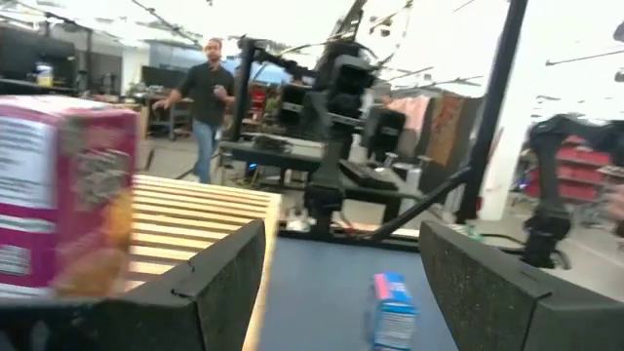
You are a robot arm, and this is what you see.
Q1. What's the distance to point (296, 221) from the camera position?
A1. 2.7 ft

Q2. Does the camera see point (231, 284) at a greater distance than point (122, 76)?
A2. no

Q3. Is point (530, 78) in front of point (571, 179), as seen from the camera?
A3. yes

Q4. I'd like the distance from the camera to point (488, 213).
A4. 13.9 ft

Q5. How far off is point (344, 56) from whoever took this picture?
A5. 1.6 ft

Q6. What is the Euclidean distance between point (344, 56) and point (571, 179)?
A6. 18.7 ft

